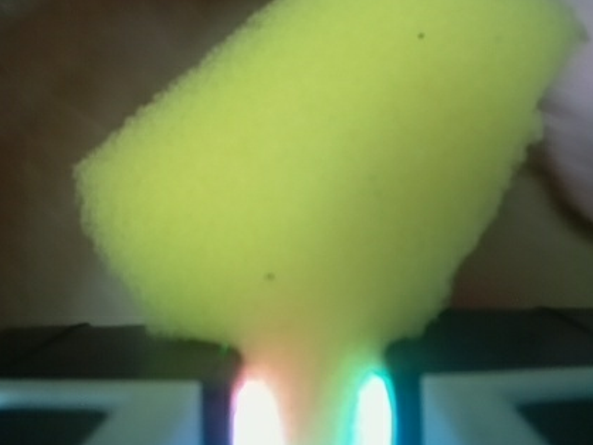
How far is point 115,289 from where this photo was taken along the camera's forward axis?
116 mm

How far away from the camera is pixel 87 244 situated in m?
0.114

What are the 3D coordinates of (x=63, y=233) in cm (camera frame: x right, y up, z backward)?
(-5.7, -0.3, -11.2)

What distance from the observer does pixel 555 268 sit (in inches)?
4.41

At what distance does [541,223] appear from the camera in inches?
4.40

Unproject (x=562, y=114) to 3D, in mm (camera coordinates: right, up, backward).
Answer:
(50, 20, -85)

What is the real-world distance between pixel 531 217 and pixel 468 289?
0.023 metres

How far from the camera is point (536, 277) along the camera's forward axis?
0.369 feet

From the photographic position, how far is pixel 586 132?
3.22 inches

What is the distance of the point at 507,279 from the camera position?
0.372 ft

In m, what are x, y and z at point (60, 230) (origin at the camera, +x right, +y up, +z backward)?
(-0.057, -0.002, -0.112)

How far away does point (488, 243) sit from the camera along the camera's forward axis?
4.46 inches

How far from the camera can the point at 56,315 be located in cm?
11.5

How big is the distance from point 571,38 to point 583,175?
0.025 metres
